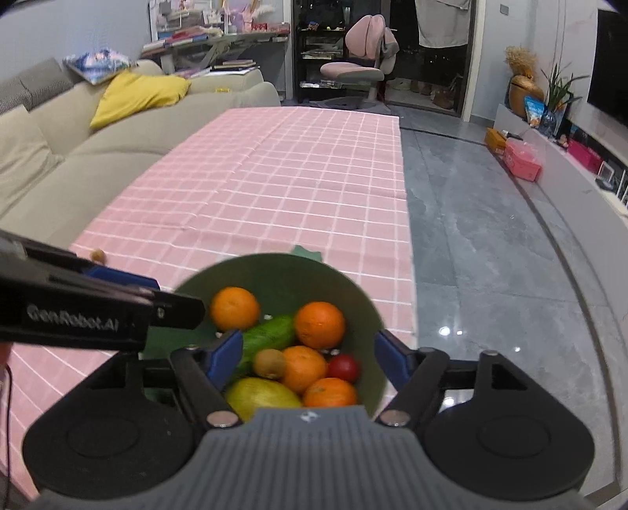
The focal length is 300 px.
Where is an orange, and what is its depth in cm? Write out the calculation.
Pixel: (319, 323)
Endpoints: (294, 325), (345, 325)
Span in the image = 345 - 294 = 51 px
True span ≈ 4.5 cm
Depth = focal length · true span / span in the image = 300 · 4.5 / 51 = 26.5 cm
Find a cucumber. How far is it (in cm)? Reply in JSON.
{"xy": [275, 333], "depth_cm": 25.7}
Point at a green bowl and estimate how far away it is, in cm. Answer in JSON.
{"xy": [284, 282], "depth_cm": 28.1}
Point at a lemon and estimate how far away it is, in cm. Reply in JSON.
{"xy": [251, 394], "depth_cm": 20.0}
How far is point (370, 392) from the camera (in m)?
0.200
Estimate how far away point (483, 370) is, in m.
0.073
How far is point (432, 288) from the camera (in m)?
0.880
